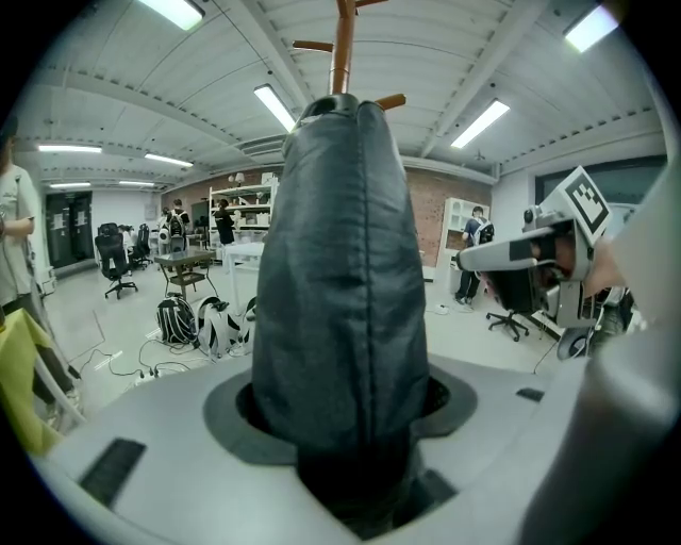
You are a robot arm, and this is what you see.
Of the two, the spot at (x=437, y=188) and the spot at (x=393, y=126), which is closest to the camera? the spot at (x=393, y=126)
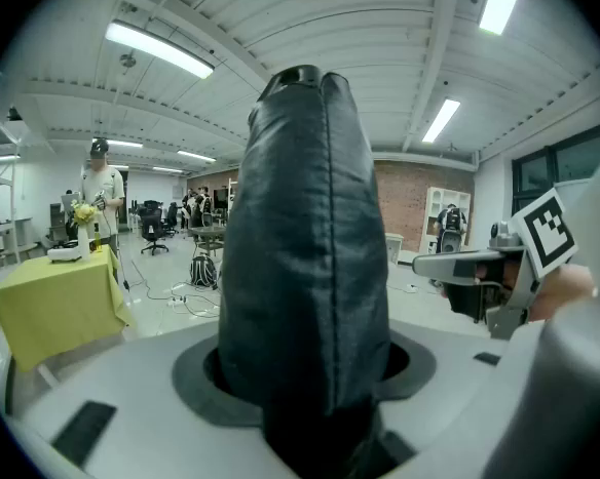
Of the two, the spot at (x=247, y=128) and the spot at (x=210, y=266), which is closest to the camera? the spot at (x=210, y=266)
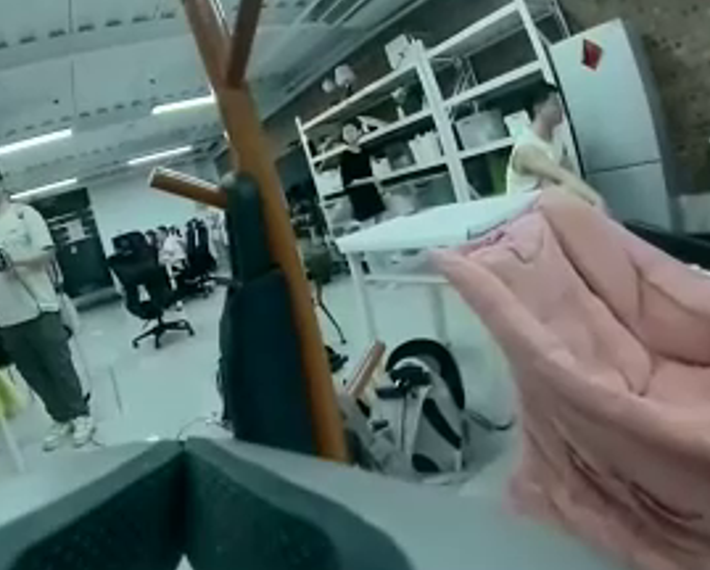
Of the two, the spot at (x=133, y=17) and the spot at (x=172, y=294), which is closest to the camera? the spot at (x=133, y=17)
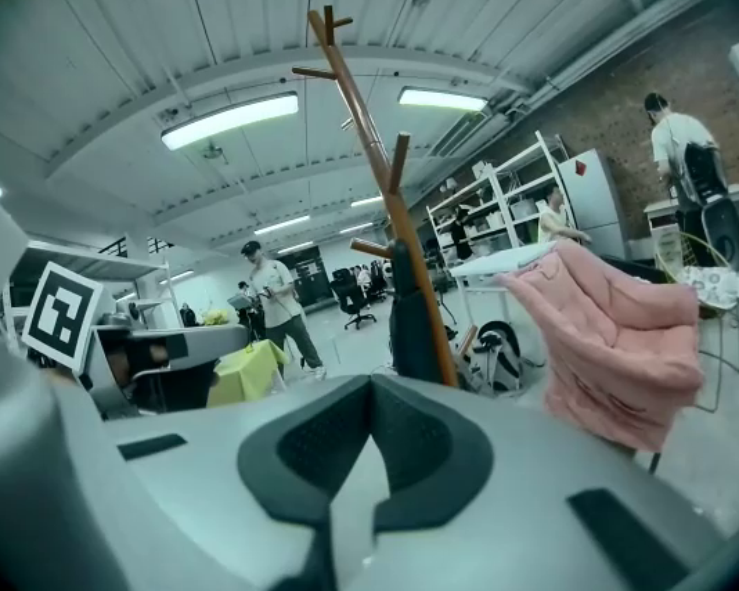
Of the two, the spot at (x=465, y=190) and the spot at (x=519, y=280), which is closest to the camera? the spot at (x=519, y=280)
